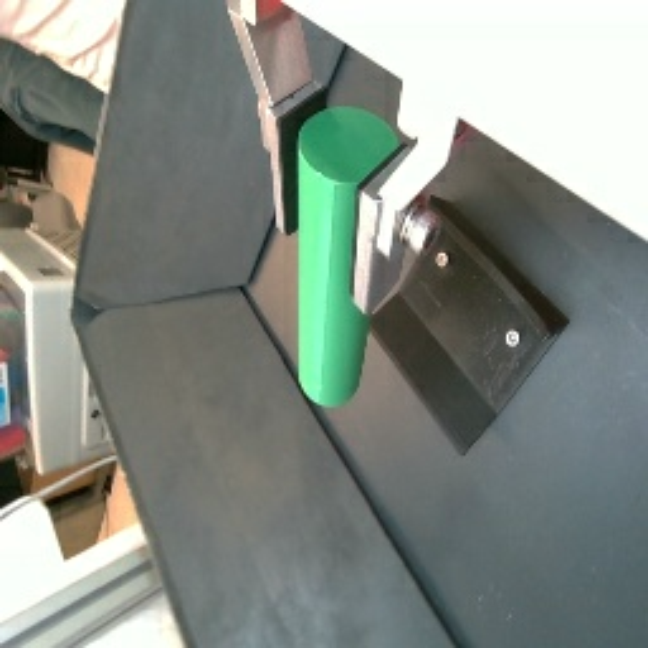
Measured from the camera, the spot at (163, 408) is 476 millimetres away.
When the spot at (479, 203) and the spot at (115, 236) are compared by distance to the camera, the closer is the spot at (479, 203).
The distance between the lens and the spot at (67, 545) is 2840 millimetres.
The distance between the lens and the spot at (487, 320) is 324 millimetres.
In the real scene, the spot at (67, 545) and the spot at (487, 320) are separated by 3407 millimetres, point to point.
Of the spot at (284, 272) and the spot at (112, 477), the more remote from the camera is the spot at (112, 477).
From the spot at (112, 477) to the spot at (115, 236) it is 2827 millimetres.
